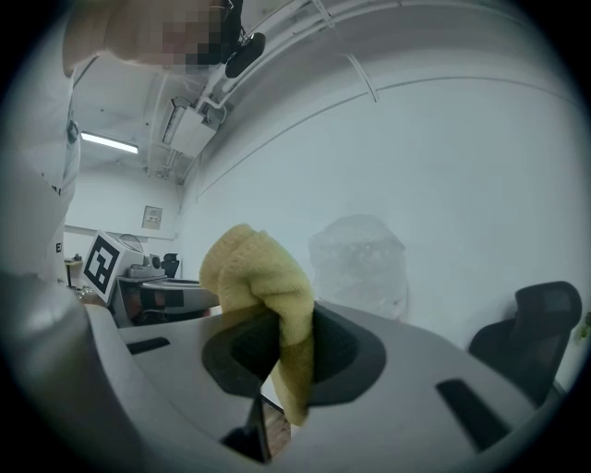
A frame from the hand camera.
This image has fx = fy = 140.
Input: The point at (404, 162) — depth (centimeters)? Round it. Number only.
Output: 43
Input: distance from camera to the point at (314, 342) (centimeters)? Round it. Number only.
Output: 9
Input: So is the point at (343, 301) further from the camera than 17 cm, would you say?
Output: yes
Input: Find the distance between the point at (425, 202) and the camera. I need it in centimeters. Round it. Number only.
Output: 38
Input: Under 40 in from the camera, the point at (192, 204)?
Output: no
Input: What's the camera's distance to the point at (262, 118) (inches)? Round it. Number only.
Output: 42
